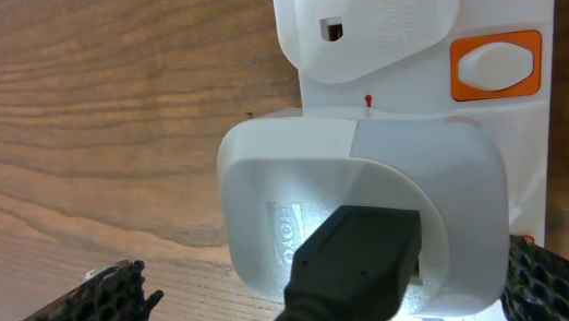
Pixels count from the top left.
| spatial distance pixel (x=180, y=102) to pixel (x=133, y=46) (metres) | 0.035 |
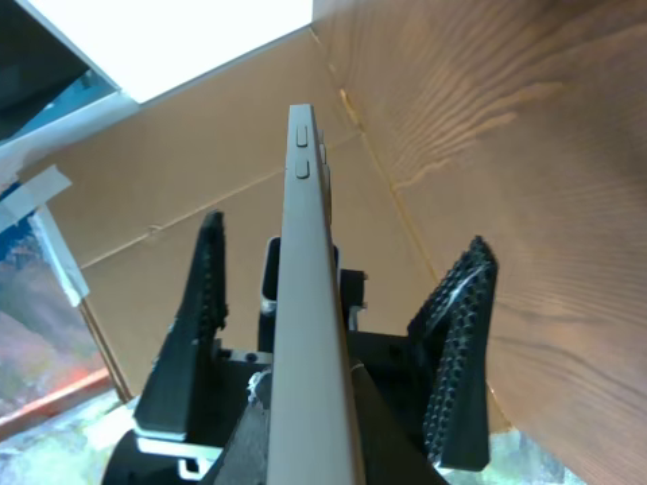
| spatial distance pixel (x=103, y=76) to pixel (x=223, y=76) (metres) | 0.200 |
